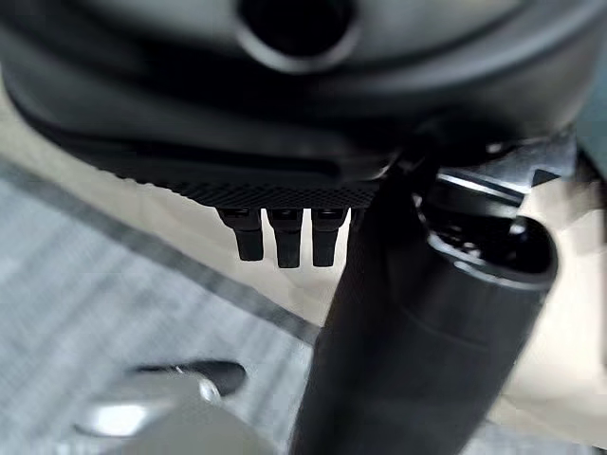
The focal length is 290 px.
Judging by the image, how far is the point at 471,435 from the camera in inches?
2.94

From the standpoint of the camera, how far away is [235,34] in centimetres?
4.2

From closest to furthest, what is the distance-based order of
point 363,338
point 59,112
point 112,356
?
1. point 59,112
2. point 363,338
3. point 112,356

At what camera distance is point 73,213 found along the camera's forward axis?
0.583 meters

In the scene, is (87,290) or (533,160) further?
(87,290)

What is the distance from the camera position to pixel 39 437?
1.538 feet

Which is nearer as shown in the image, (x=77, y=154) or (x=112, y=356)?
(x=77, y=154)

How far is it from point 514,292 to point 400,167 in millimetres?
35

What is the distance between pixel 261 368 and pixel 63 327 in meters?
0.375

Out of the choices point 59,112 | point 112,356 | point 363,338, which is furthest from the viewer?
point 112,356

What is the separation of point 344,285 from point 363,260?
0.039 feet

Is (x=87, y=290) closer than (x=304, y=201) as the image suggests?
No

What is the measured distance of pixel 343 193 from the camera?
0.270 ft

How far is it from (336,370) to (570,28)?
0.085 m

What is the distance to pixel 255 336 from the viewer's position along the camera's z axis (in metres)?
0.617

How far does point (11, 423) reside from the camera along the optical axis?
1.525 feet

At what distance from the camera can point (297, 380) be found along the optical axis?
618 millimetres

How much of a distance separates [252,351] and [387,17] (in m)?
0.645

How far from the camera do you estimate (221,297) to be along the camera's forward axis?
2.030 feet

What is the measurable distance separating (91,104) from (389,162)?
0.058 metres

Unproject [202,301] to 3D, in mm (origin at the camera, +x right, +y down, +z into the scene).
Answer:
(-242, 134, 605)

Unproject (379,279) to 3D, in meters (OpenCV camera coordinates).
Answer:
(0.015, 0.010, 0.068)

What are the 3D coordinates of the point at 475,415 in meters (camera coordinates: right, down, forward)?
(0.039, 0.043, 0.070)
